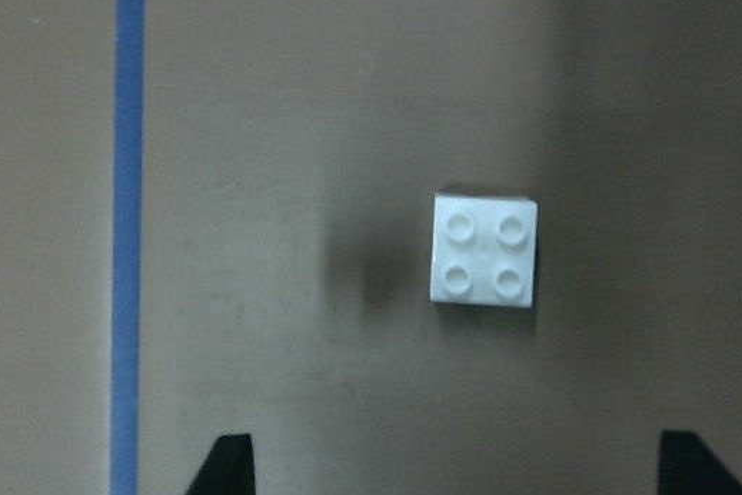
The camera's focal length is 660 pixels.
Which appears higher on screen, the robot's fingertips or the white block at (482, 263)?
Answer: The white block at (482, 263)
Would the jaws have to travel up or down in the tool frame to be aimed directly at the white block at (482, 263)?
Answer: Up
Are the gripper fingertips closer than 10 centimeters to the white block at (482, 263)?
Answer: Yes
